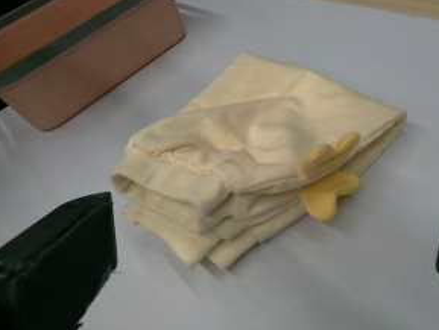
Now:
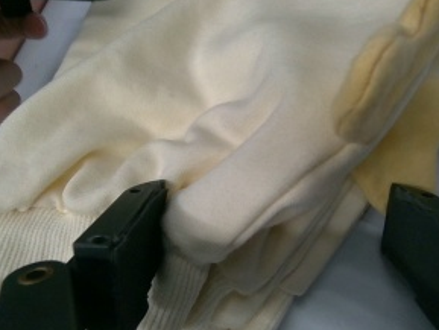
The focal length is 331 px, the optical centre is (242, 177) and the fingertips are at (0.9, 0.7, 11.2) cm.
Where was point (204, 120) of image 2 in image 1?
[248, 150]
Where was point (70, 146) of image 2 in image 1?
[184, 139]
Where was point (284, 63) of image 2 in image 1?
[290, 144]
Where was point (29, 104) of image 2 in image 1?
[174, 118]
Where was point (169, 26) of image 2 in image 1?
[244, 110]
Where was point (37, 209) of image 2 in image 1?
[160, 155]
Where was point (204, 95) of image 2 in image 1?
[250, 141]
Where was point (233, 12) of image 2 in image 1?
[275, 116]
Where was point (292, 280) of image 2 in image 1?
[260, 229]
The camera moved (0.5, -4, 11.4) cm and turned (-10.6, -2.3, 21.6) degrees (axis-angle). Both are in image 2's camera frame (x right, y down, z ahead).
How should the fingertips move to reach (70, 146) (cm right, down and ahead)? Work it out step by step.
In image 1: (184, 139)
Lens distortion: small
Corrected for the turn = (184, 139) rotated by (10.6, 2.3, -21.6) degrees = (174, 100)
Shift in x = 174 - 70 = 104 px
Pixels from centre = 174 - 242 = -68 px
Depth = (focal length * move right - pixels from centre * move ahead) / shift = (331 * 0.5 - (-68) * 11.4) / 104 = (165.5 - (-775.2)) / 104 = 940.7 / 104 = 9.0 cm
Right of the camera = (x - centre x) * depth / focal length = (70 - 242) * 9.0 / 331 = -4.7 cm
Down from the camera = (y - centre y) * depth / focal length = (146 - 177) * 9.0 / 331 = -0.8 cm
Offset = (right, down, depth) - fingertips = (-4.7, -0.8, 9.0) - (0.9, 0.7, 11.2) = (-5.6, -1.5, -2.2) cm
Would closing now pinch that exact spot? no
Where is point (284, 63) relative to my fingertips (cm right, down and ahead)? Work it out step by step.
In image 1: (290, 144)
Lens distortion: small
Corrected for the turn = (290, 144) rotated by (10.6, 2.3, -21.6) degrees = (278, 62)
Shift in x = 278 - 284 = -6 px, too small to triangulate
Depth: about 8.0 cm
Right of the camera = (x - centre x) * depth / focal length = (284 - 242) * 8.0 / 331 = 1.0 cm
Down from the camera = (y - centre y) * depth / focal length = (63 - 177) * 8.0 / 331 = -2.8 cm
Offset = (right, down, depth) - fingertips = (1.0, -2.8, 8.0) - (0.9, 0.7, 11.2) = (0.1, -3.5, -3.2) cm
Would closing now pinch that exact spot? no
